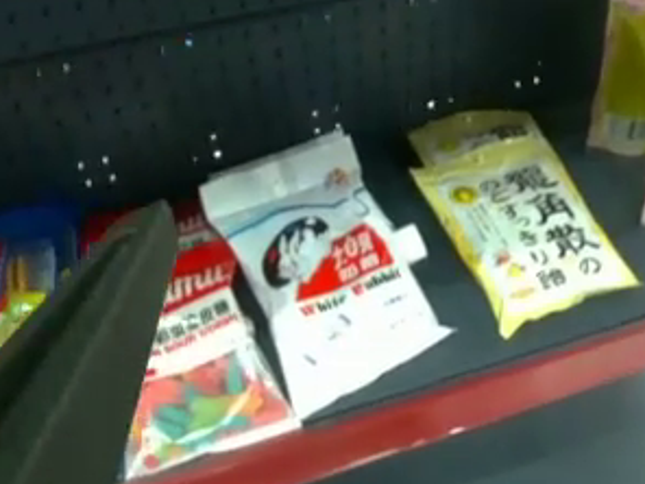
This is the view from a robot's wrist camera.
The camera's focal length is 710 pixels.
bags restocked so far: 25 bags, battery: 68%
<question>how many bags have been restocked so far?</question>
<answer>25 bags have been restocked so far.</answer>
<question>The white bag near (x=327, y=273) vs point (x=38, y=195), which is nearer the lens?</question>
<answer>The white bag near (x=327, y=273)</answer>
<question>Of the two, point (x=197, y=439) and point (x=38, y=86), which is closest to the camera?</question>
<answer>Point (x=197, y=439)</answer>
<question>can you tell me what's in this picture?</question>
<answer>a dark store shelf with a red front edge holds several bags of candy, with a dark gripper finger reaching in from the left.</answer>
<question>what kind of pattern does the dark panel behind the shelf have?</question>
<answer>rows of small holes</answer>
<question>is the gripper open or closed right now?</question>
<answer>i can't tell, since only one dark finger of it is in view.</answer>
